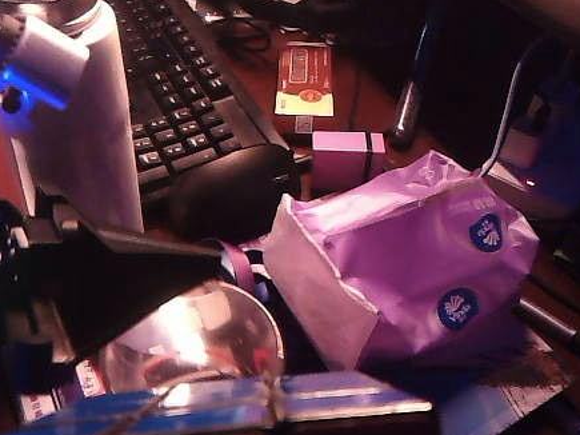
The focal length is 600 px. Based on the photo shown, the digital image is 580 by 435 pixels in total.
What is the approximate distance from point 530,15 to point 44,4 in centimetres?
31.5

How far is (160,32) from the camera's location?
57.7cm

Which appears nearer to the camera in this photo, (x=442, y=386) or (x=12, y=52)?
(x=12, y=52)

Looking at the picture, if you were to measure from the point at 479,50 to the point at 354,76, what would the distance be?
137mm

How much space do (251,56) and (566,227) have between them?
34.2 cm

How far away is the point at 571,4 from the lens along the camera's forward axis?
385 mm

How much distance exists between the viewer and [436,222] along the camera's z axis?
0.341 m

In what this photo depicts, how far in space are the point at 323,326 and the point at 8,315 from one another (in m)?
0.174

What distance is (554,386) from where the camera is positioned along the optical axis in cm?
35.1

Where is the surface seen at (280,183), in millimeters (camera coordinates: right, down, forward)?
(-7, -24, 434)

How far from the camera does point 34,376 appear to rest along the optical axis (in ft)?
0.593

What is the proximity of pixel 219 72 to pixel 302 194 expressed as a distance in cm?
14.3

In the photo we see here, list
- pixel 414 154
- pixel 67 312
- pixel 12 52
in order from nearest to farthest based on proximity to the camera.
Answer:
pixel 12 52 → pixel 67 312 → pixel 414 154

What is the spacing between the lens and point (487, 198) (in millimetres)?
360

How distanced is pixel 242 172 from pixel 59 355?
24.7cm

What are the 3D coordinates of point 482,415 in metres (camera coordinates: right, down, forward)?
(0.107, 0.110, 0.338)

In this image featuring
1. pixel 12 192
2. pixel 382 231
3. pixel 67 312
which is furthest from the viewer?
pixel 12 192

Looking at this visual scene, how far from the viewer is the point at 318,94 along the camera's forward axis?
55.1 cm

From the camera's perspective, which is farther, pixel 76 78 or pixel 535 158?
pixel 535 158

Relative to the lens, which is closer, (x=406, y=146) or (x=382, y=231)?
(x=382, y=231)

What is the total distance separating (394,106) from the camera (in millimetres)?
586

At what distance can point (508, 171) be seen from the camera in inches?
18.65

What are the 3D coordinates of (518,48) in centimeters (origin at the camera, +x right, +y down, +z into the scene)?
(21.9, -16.2, 59.0)
